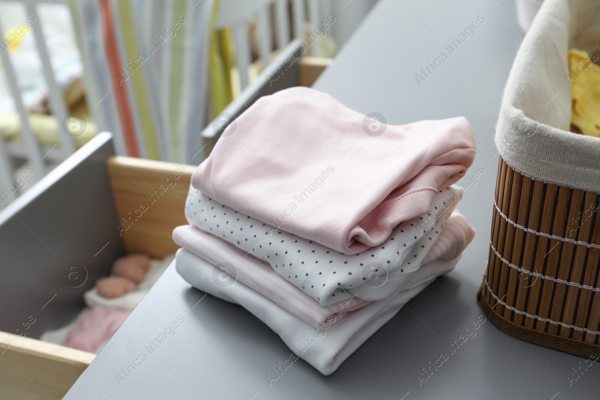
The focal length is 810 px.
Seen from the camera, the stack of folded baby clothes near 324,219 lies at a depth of 58.0 centimeters.
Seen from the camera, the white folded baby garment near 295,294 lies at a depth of 60.2 centimeters.
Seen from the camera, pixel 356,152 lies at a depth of 64.4 centimeters.
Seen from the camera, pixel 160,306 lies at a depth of 66.7 centimeters.
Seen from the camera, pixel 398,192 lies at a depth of 60.4 centimeters.
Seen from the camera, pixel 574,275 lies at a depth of 56.7 centimeters.
